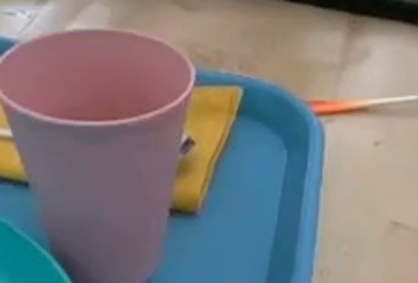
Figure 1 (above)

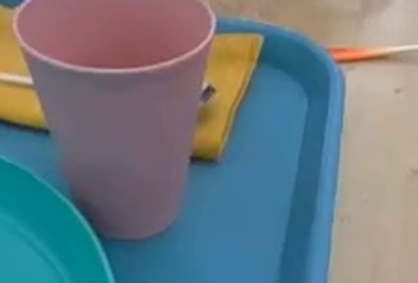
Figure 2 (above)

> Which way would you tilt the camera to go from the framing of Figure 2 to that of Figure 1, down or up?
up
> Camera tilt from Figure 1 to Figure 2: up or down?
down
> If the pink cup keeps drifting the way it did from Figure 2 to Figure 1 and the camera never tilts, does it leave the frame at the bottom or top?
bottom
